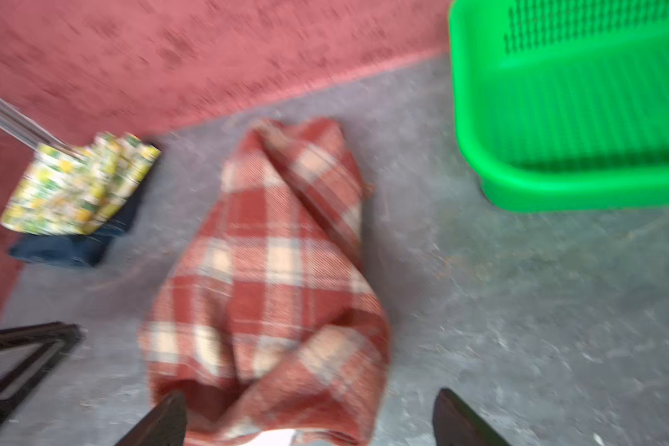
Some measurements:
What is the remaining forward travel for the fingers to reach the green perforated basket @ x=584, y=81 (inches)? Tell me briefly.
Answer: I'd say 11.3 inches.
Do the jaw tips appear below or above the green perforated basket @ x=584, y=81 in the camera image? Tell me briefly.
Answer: The jaw tips appear below the green perforated basket @ x=584, y=81 in the camera image.
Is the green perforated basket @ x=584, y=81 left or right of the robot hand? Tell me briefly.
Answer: right
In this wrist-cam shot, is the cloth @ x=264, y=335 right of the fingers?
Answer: no
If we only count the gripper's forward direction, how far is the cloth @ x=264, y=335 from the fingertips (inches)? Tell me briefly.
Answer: Around 5.9 inches to go.
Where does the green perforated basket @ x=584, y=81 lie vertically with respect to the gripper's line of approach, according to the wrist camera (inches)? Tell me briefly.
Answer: 3.9 inches up in the wrist view.
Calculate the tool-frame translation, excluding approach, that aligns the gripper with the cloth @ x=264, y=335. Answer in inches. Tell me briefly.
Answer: Move the gripper 1.5 inches left and 4.3 inches down.
